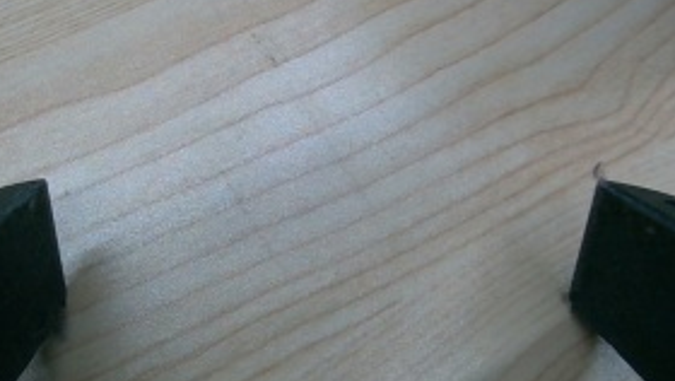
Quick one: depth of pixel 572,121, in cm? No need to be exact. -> 12 cm
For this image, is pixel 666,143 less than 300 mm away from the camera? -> Yes
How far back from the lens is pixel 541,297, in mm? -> 101 mm
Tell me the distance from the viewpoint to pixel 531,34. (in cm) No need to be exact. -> 13 cm
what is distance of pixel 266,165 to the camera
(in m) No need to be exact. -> 0.11 m
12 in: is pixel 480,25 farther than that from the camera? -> No
